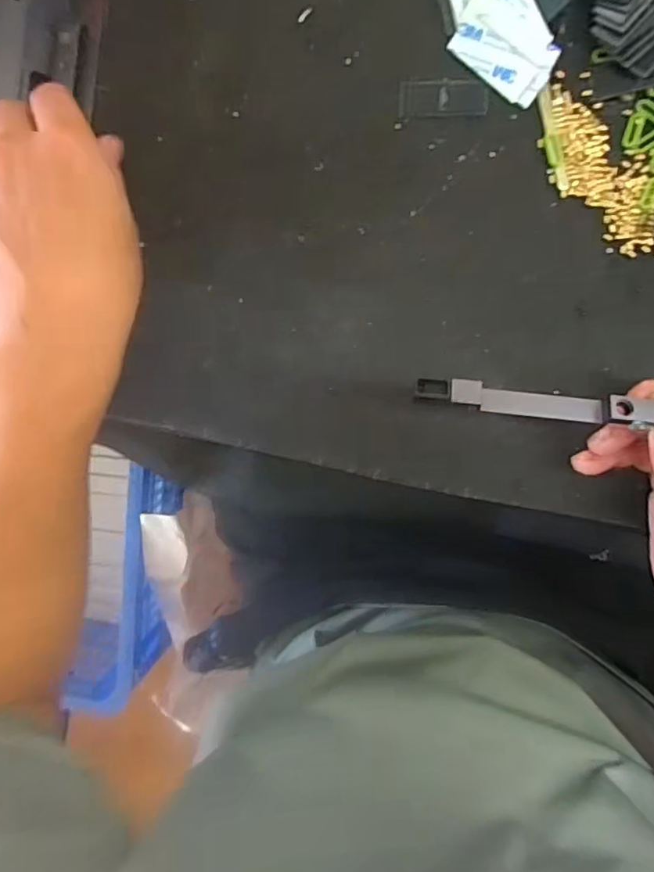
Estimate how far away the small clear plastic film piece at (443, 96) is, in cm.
32.5
